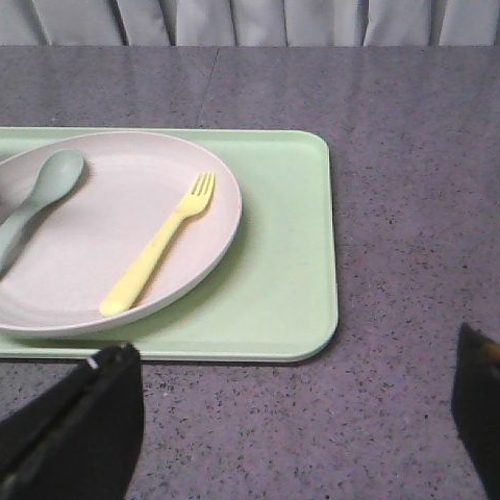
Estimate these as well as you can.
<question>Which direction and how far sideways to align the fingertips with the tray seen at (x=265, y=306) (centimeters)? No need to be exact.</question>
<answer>From here, 2 centimeters left.</answer>
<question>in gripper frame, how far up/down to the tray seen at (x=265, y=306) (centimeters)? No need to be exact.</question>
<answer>The gripper's vertical error to the tray seen at (x=265, y=306), expressed in its own frame, is 10 centimeters down.</answer>
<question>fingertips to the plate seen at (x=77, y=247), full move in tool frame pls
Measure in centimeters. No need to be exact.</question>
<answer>The gripper should go 17 centimeters left, 8 centimeters down and 28 centimeters forward.</answer>
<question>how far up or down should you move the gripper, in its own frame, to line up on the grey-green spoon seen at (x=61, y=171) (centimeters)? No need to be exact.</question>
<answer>It's 3 centimeters down.</answer>
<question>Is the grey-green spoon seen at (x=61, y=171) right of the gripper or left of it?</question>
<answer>left</answer>
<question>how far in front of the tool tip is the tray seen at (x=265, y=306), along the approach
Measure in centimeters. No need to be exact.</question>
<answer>Looks like 22 centimeters.</answer>
